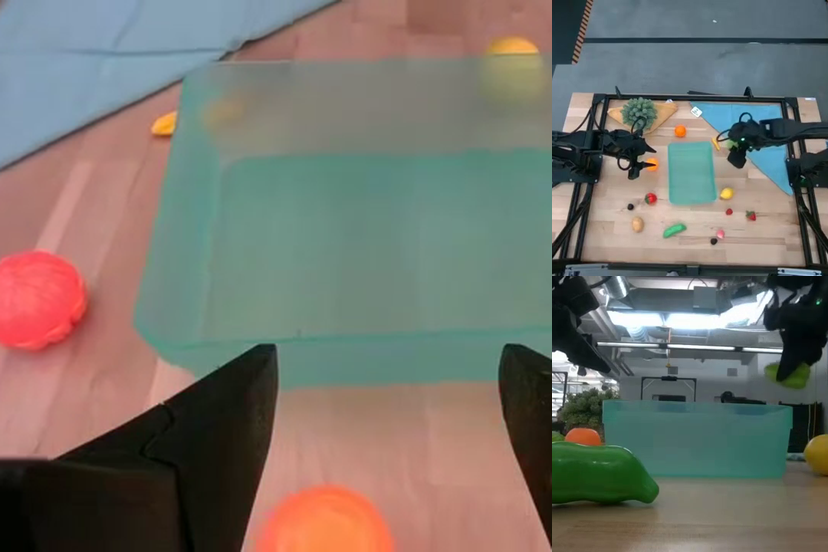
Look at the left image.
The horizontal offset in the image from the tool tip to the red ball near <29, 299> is 17 centimetres left.
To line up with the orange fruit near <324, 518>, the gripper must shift left.
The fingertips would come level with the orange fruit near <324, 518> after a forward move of 5 centimetres.
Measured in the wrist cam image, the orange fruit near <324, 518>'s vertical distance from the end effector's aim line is 9 centimetres down.
